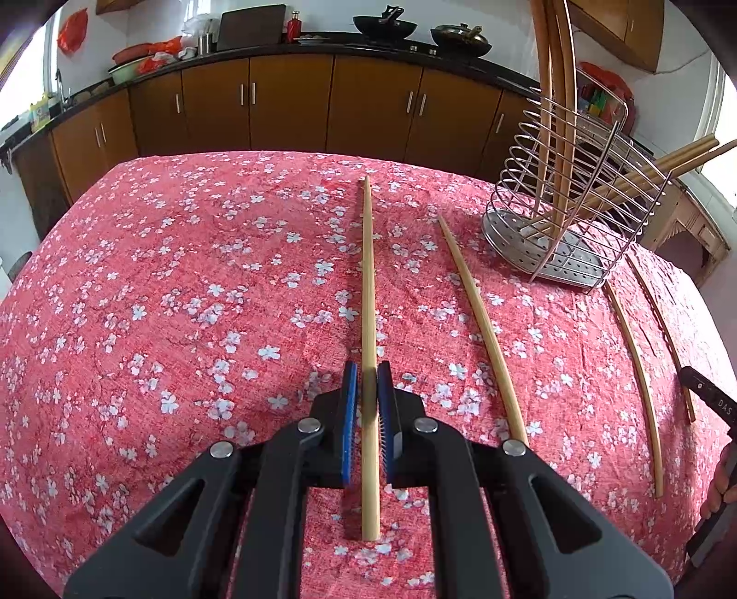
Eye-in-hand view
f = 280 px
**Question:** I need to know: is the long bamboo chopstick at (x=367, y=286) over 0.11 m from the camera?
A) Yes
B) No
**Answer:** A

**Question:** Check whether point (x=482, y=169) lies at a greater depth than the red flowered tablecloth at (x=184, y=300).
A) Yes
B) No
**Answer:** A

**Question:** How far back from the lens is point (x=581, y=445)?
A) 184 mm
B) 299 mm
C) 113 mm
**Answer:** C

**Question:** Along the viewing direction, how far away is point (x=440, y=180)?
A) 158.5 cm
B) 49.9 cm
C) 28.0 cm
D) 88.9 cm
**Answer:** C

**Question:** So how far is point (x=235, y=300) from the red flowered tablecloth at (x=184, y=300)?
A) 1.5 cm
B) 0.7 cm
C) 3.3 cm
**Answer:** C

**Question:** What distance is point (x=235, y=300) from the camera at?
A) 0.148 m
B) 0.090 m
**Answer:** A

